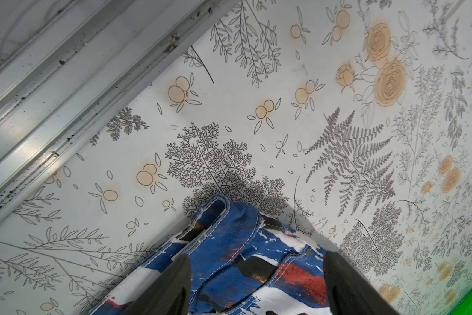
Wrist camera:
> Tell me how much farther the gripper must advance to line up with the printed fabric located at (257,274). Answer in mm. Use a full sentence.
To be level with the printed fabric, the gripper must still advance 54 millimeters.
> Can you confirm the jaws are lined up with the printed fabric to within 50 millimeters?
no
